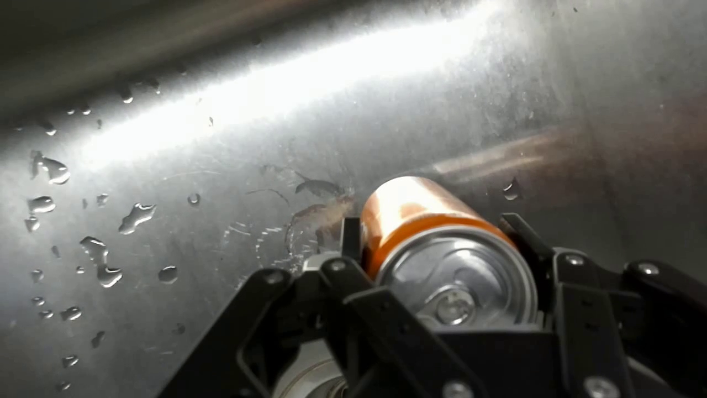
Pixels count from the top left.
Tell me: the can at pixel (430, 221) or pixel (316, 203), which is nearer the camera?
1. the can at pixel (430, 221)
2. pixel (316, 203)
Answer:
1
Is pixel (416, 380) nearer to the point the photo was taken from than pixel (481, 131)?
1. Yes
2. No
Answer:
1
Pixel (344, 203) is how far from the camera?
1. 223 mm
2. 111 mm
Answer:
1
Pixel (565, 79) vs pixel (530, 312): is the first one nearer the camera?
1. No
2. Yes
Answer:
1
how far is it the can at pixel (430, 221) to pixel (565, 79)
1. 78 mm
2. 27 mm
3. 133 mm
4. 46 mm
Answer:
3
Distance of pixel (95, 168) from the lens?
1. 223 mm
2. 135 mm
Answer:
1
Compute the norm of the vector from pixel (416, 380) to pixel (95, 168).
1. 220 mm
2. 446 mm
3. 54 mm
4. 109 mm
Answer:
1
